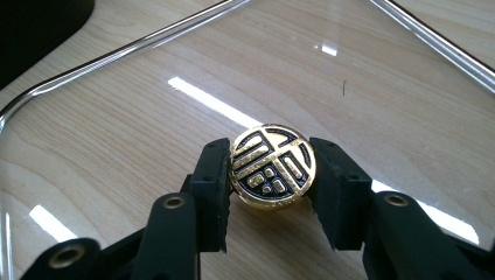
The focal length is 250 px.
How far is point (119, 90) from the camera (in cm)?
15.2
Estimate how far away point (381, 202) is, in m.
0.065
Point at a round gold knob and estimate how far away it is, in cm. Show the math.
Pixel: (272, 163)
Opposite edges: (272, 125), (272, 208)
Span in the image = 208 − 125 = 83 px
Real span ≈ 3.0 cm
Depth = focal length × real span / span in the image = 250 × 3.0 / 83 = 9.0 cm
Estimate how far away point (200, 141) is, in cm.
13.2
